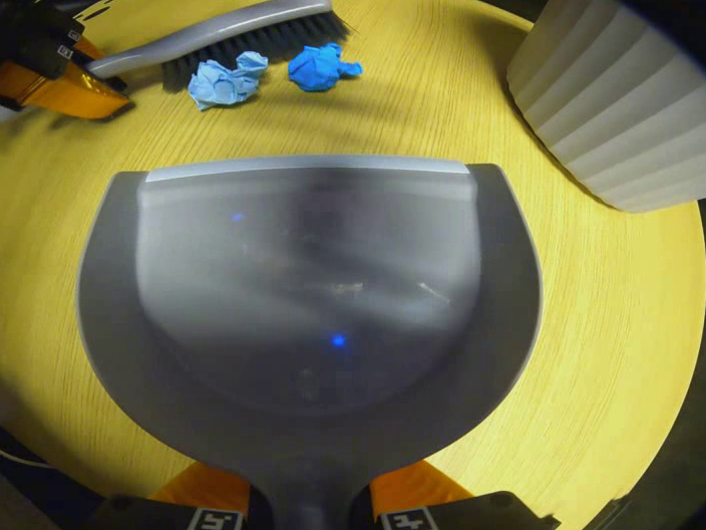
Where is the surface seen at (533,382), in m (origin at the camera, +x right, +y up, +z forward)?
(0.122, -0.082, 0.174)

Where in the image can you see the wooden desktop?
(595, 342)

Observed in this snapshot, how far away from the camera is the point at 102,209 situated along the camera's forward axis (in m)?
0.12

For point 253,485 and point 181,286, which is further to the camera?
point 181,286

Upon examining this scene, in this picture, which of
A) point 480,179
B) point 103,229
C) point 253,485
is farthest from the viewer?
point 480,179

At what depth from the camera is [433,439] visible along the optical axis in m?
0.11

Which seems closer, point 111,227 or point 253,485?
point 253,485

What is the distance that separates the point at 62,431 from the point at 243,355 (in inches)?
7.15

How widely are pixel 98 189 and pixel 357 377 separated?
220 mm

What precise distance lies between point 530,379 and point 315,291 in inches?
6.02

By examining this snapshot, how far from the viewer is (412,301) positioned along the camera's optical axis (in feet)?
0.52

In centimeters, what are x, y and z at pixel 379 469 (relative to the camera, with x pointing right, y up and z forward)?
(1.3, -8.2, 9.3)

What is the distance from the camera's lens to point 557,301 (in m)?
0.19

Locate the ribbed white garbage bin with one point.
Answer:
(630, 113)

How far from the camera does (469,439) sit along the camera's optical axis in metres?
0.16

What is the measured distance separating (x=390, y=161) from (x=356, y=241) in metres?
0.05

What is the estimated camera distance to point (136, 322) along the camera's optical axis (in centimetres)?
12.7

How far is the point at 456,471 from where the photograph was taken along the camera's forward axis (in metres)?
0.16

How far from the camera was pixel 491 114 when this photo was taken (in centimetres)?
20.9
